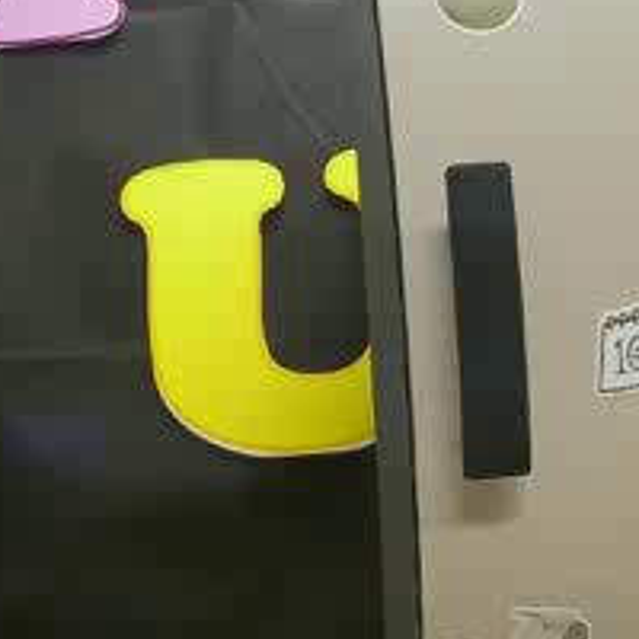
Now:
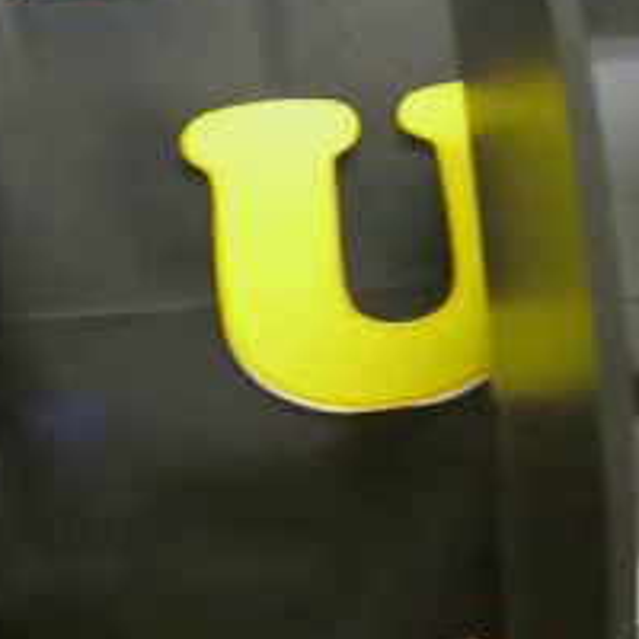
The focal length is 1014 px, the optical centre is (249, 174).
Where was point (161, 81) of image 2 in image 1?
[107, 137]
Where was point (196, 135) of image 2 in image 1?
[135, 192]
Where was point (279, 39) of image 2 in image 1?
[216, 99]
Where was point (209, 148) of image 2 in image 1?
[146, 204]
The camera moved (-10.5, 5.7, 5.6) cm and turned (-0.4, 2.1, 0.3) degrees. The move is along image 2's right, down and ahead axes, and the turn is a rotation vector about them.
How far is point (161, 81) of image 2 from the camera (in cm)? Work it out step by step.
Match in image 1: (107, 137)
Lens distortion: too large to triangulate
Depth by eye: about 101.6 cm
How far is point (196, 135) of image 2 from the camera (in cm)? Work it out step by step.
Match in image 1: (135, 192)
Lens distortion: small
Without the rotation = (135, 192) rotated by (0.4, -2.1, -0.3) degrees = (97, 186)
Disparity in x = 97 - 196 = -99 px
Pixels from centre = 97 - 249 = -152 px
Depth = (focal length * move right - pixels from centre * move ahead) / disparity = (1014 * (-10.5) - (-152) * 5.6) / (-99) = (-10647 - (-851.2)) / (-99) = -9795.8 / (-99) = 98.9 cm
